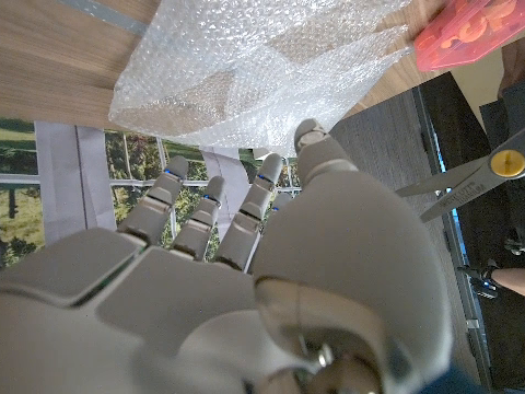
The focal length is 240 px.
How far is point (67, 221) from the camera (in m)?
0.41
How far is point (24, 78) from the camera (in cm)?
31.3
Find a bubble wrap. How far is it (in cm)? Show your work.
Location: (246, 66)
Edges: (119, 78), (378, 78)
Size in pixels = 378 - 119 = 259 px
True size: about 40.6 cm
Distance = focal length * true size / size in pixels = 240 * 40.6 / 259 = 37.6 cm
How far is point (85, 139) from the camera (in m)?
0.46
